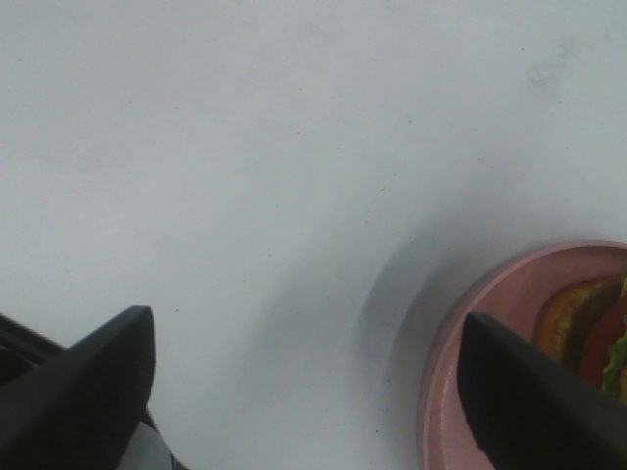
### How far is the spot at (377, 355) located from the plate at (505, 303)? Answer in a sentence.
I get 0.073 m.

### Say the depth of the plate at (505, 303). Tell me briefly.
Roughly 0.262 m.

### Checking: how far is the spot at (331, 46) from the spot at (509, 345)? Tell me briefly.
roughly 0.210 m

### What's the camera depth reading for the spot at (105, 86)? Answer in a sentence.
I'd say 0.267 m.

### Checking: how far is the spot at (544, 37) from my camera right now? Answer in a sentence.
It's about 0.296 m away.

